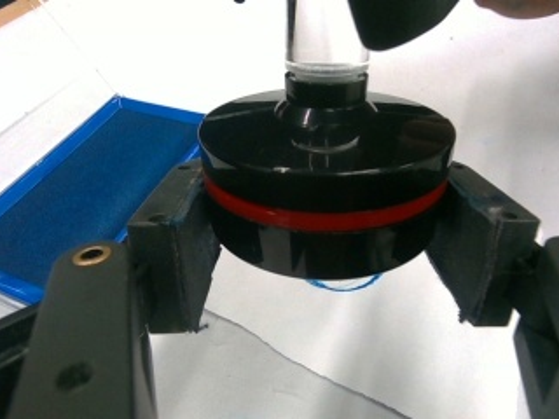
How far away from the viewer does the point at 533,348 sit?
6.5 centimetres
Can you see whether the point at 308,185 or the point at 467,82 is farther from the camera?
the point at 467,82
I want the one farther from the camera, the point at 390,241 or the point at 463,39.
the point at 463,39
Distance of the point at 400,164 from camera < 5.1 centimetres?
no
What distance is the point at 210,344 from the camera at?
15.5 centimetres
